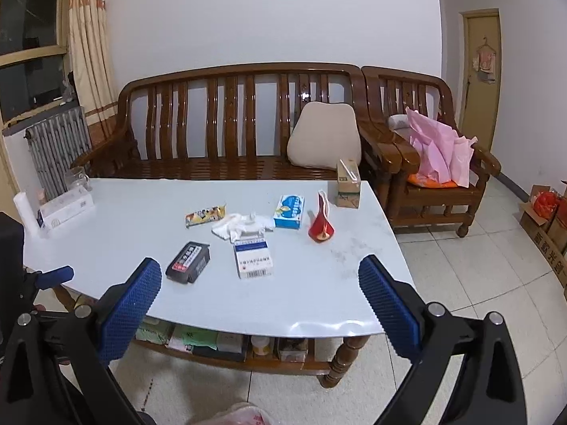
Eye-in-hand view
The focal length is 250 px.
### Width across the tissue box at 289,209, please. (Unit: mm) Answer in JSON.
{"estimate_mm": 59}

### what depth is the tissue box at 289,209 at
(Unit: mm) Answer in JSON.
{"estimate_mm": 557}

